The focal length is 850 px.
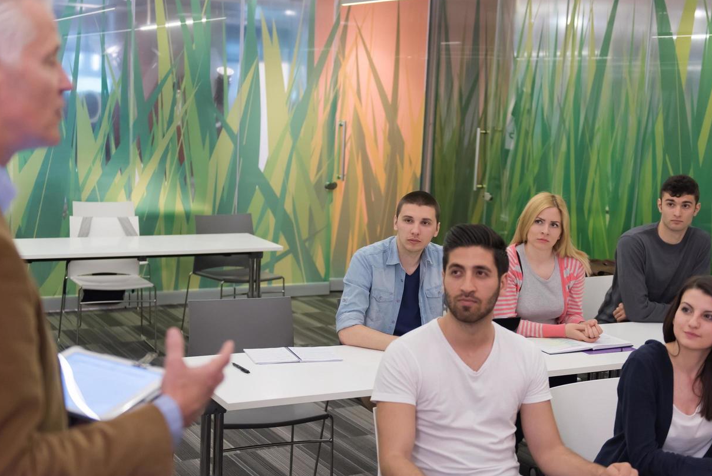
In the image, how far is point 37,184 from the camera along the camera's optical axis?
705 cm

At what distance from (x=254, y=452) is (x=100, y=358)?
120 inches

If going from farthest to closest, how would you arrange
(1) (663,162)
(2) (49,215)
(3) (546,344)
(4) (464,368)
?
(2) (49,215)
(1) (663,162)
(3) (546,344)
(4) (464,368)

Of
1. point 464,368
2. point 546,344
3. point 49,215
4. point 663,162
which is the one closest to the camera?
point 464,368

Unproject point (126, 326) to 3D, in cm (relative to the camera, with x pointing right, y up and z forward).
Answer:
(-189, -73, 695)

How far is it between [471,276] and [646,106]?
411 centimetres

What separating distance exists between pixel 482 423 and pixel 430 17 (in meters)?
6.91

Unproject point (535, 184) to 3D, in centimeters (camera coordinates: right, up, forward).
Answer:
(153, 45, 721)

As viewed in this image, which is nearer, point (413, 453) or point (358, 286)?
point (413, 453)

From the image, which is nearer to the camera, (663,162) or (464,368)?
(464,368)

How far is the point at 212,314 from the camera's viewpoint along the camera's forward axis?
364 centimetres

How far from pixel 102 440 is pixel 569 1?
21.4 feet

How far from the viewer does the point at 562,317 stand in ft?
13.6

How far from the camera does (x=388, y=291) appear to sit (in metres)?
3.76

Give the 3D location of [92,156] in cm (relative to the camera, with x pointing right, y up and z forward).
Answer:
(-224, 70, 724)

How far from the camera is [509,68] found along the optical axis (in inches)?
299

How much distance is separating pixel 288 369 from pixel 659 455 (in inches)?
54.0

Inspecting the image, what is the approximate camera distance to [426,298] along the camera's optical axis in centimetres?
381

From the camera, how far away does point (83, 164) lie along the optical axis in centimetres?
721

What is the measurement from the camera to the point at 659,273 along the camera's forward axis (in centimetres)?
435

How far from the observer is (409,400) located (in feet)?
7.69

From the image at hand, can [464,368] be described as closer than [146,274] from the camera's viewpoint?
Yes

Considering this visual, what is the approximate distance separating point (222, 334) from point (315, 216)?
4.81 meters
